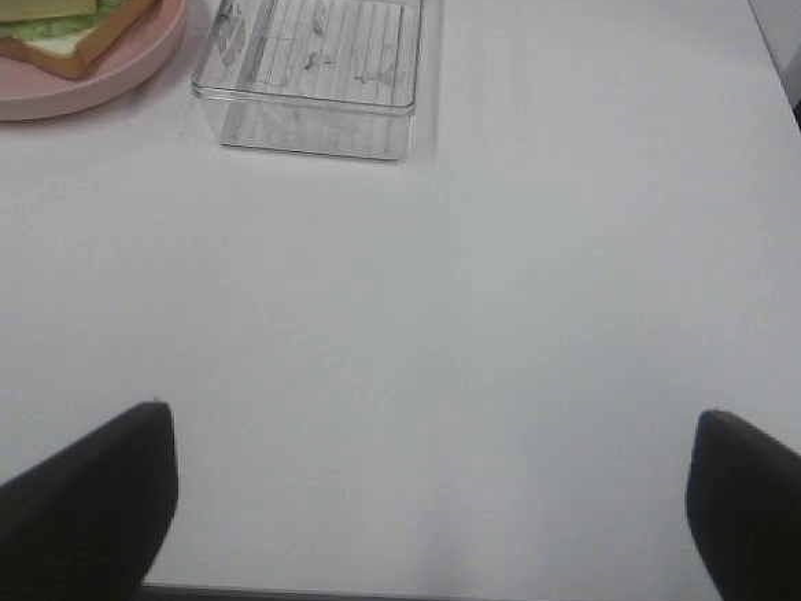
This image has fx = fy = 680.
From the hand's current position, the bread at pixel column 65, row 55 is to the left.
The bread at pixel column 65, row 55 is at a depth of 43.7 cm.
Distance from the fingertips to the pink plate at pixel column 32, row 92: 44.0 cm.
